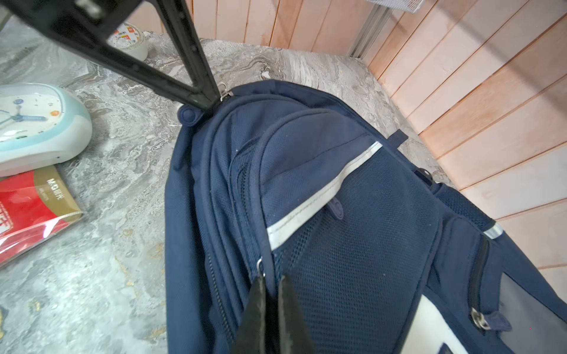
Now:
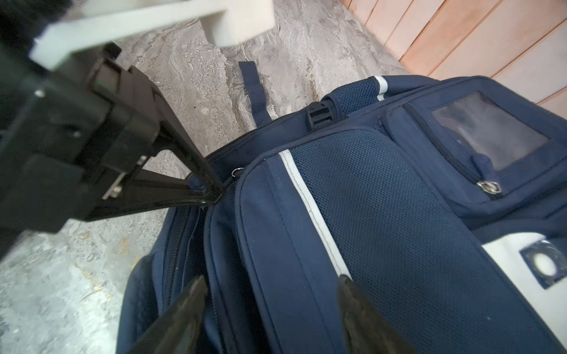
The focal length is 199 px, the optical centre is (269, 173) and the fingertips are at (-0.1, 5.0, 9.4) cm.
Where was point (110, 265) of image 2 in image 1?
[144, 266]
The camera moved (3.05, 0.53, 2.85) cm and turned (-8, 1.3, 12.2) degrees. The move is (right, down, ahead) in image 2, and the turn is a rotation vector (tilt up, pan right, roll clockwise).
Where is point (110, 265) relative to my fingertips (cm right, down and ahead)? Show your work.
Match in image 1: (144, 266)
Lens distortion: small
With the camera's turn undone = (144, 266) rotated by (8, -1.3, -12.2) degrees = (164, 258)
Disparity in x = 164 − 110 = 54 px
Pixels from centre = 164 − 269 = -105 px
Depth = (focal length × move right − pixels from centre × move ahead) / disparity = (199 × 3.05 − (-105) × 2.85) / 54 = (606.95 − (-299.25)) / 54 = 906.2 / 54 = 16.8 cm
Right of the camera ≈ -13.4 cm
Down from the camera ≈ 7.4 cm
Offset = (right, down, depth) − fingertips = (-13.4, 7.4, 16.8) − (-0.1, 5.0, 9.4) = (-13.3, 2.4, 7.4) cm
Would closing now pinch that exact spot? no
